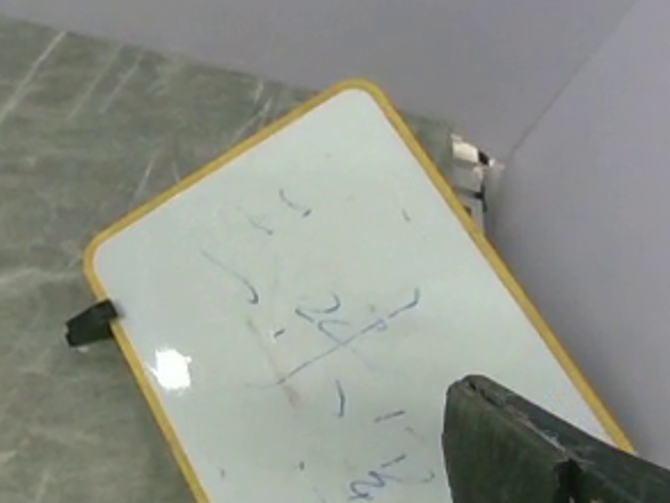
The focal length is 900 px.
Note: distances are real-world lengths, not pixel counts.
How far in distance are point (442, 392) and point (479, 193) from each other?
31.5 cm

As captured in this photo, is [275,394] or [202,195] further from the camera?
[202,195]

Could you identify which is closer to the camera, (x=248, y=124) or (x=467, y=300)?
(x=467, y=300)

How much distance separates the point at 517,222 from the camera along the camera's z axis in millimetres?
736

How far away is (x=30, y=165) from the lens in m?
0.61

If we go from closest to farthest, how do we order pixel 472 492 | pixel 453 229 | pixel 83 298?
pixel 472 492 → pixel 453 229 → pixel 83 298

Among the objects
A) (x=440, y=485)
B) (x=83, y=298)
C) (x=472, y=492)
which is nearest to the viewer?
(x=472, y=492)

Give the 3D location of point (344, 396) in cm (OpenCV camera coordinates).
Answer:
(0.4, 8.0, 50.0)

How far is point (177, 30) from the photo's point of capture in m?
0.69

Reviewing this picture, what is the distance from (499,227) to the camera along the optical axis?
764 millimetres

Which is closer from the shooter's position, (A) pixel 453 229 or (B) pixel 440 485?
(B) pixel 440 485

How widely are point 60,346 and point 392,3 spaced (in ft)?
1.12

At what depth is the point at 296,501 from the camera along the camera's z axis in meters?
0.49

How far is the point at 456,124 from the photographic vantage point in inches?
30.32

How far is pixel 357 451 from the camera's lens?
49.0cm

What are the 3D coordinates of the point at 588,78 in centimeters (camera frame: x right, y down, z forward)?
(18.0, -12.4, 68.0)

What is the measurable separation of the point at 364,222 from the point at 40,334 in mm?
211

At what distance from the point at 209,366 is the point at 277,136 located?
14.7 cm

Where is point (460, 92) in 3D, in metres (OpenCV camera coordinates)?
(0.098, -0.126, 0.740)

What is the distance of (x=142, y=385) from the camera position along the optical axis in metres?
0.52

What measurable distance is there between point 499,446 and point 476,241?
39.4 centimetres

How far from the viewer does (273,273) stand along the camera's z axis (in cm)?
52.7

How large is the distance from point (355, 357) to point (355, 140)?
0.428ft
